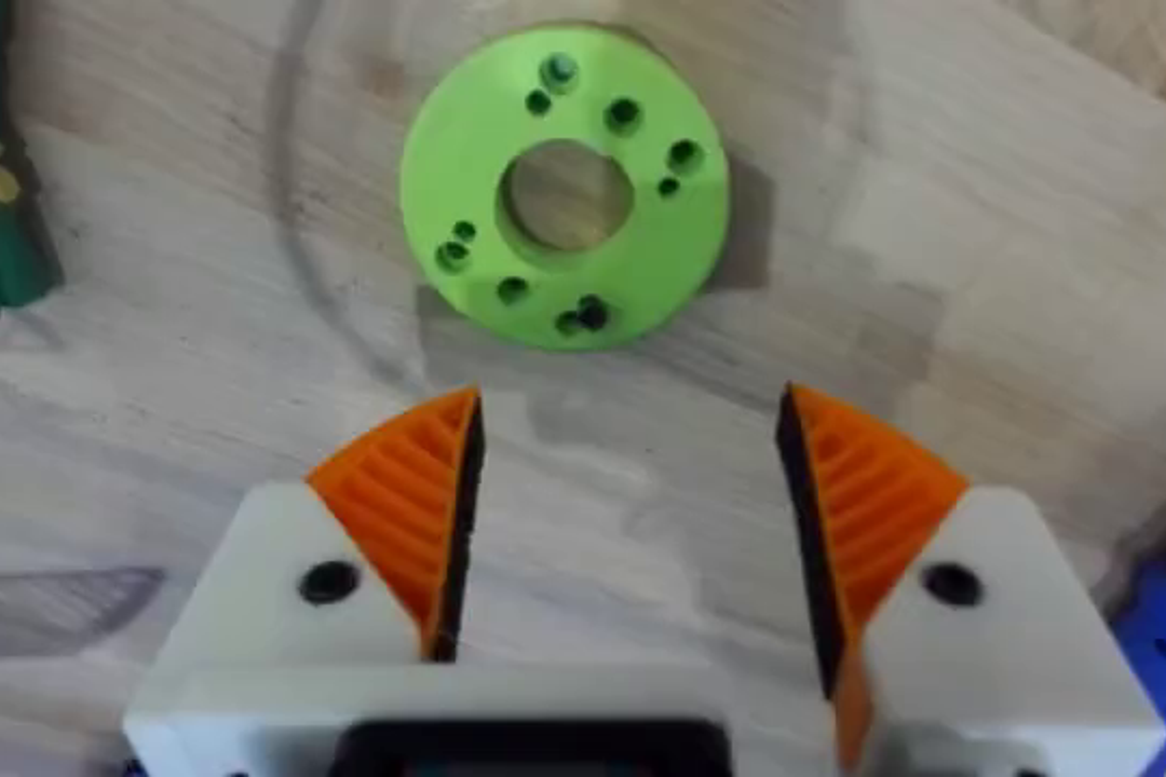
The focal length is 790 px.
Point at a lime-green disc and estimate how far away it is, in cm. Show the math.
Location: (463, 173)
Edges: (448, 73), (682, 307)
Size in pixels = sqrt((682 - 448)^2 + (307 - 73)^2) = 331 px
True size: about 8.7 cm
Depth = focal length * true size / size in pixels = 790 * 8.7 / 331 = 20.8 cm
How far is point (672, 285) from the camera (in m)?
0.223
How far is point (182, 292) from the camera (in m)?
0.241
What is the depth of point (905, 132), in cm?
22.5
